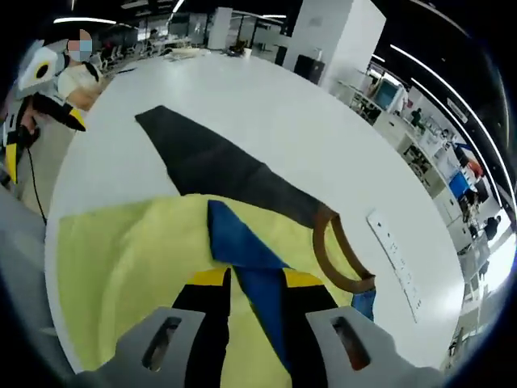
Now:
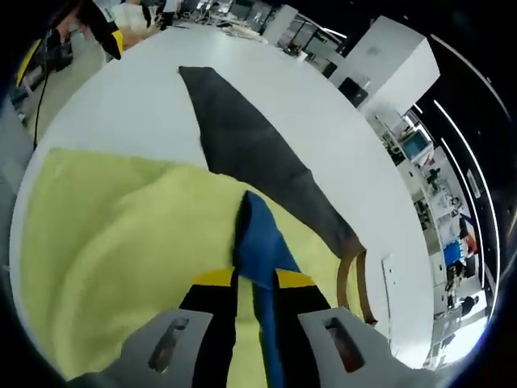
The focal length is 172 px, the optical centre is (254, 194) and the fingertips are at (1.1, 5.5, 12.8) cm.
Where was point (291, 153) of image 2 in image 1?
[245, 155]
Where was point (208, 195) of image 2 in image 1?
[182, 213]
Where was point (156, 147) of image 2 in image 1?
[137, 190]
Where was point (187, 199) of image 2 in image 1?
[168, 222]
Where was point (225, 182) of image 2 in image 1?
[192, 200]
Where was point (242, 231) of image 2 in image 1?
[212, 233]
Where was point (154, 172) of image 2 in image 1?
[141, 209]
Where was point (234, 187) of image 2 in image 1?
[200, 201]
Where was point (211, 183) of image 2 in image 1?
[181, 204]
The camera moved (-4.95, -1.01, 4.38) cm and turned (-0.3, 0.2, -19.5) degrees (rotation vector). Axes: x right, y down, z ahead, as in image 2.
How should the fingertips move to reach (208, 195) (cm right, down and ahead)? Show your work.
Same point in image 1: (182, 213)
Lens distortion: too large to triangulate
Estimated depth ≈ 15.0 cm
Right of the camera ≈ -4.2 cm
Down from the camera ≈ 0.0 cm
Offset = (right, down, depth) - fingertips = (-4.2, 0.0, 15.0) - (1.1, 5.5, 12.8) = (-5.3, -5.5, 2.2) cm
Between the fingers? no
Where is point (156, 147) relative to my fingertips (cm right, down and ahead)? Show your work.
Same point in image 1: (137, 190)
Lens distortion: too large to triangulate
Estimated depth ≈ 16.3 cm
Right of the camera ≈ -11.0 cm
Down from the camera ≈ -5.3 cm
Offset = (right, down, depth) - fingertips = (-11.0, -5.3, 16.3) - (1.1, 5.5, 12.8) = (-12.1, -10.8, 3.5) cm
Between the fingers? no
